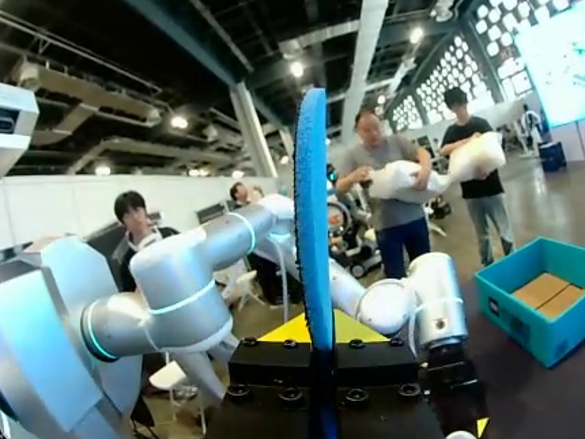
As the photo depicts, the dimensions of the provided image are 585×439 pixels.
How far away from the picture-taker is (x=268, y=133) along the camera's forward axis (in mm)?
6902

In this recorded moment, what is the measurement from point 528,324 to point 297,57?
19.686ft

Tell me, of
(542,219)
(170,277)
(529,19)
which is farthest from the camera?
(529,19)

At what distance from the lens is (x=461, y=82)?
5.725 meters

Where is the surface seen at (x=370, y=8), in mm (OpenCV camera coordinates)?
(1244, -3631, 3819)

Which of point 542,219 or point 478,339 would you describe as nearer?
point 478,339

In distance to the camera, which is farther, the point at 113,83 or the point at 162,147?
the point at 162,147

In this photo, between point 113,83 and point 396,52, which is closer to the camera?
point 113,83

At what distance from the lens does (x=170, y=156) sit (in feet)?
20.145

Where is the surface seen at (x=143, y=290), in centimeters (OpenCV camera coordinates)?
(-23.6, 11.2, 39.8)

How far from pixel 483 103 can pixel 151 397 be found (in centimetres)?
839.4

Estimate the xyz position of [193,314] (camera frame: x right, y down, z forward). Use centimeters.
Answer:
(-15.2, 14.4, 40.2)

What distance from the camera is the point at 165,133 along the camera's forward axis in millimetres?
5675

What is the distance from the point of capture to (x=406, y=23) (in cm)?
489.1

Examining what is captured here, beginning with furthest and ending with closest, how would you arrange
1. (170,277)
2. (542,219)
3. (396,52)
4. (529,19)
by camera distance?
(396,52) > (529,19) > (542,219) > (170,277)

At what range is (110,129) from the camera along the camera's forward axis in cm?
461.3

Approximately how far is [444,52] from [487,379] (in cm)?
788.6

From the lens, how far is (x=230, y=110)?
6263 mm

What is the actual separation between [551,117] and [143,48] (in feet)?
16.142

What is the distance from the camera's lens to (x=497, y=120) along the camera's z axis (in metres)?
5.631

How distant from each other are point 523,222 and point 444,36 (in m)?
5.441

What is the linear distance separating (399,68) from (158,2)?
5.967m

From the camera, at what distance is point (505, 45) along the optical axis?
424.5 cm
